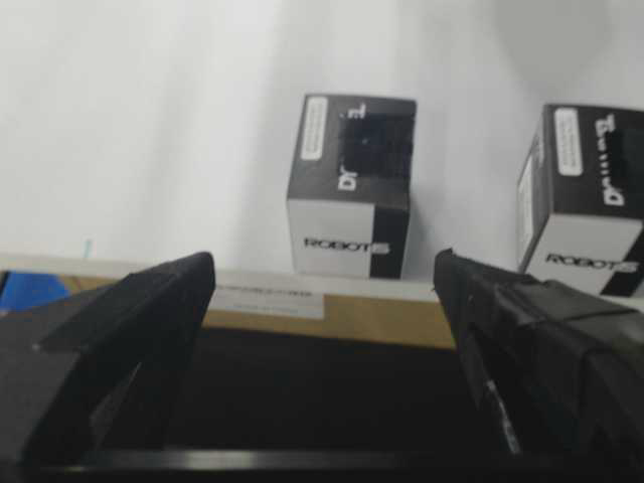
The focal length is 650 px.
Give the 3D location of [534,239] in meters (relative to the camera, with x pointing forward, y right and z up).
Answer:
(0.260, 0.086, 0.004)

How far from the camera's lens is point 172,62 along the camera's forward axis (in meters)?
0.369

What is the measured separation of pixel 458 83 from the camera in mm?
354

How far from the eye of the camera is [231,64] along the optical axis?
0.367m

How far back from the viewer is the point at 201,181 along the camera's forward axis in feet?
1.065

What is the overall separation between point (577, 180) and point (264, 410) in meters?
0.213

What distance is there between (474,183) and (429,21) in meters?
0.118

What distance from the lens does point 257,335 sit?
39.7 centimetres

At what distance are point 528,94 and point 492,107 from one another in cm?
2.2

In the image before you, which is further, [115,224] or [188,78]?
[188,78]

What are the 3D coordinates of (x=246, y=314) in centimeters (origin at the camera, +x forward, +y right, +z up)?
(38.3, -4.2, -3.7)

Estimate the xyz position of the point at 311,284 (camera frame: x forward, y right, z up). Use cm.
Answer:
(30.0, -0.3, -1.5)

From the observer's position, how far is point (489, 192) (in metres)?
0.316

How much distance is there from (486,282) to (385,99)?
6.46 inches

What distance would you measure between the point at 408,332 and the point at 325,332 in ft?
0.161

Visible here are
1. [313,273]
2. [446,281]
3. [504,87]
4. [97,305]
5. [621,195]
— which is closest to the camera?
[97,305]

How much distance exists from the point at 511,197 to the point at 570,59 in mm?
104

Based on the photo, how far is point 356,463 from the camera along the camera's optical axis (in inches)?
2.96

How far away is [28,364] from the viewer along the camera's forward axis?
84 mm

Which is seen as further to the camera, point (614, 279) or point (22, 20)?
point (22, 20)

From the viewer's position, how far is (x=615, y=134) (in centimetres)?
26.0

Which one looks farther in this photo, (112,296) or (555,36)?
(555,36)

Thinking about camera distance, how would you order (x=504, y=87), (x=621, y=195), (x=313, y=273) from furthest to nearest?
1. (x=504, y=87)
2. (x=313, y=273)
3. (x=621, y=195)
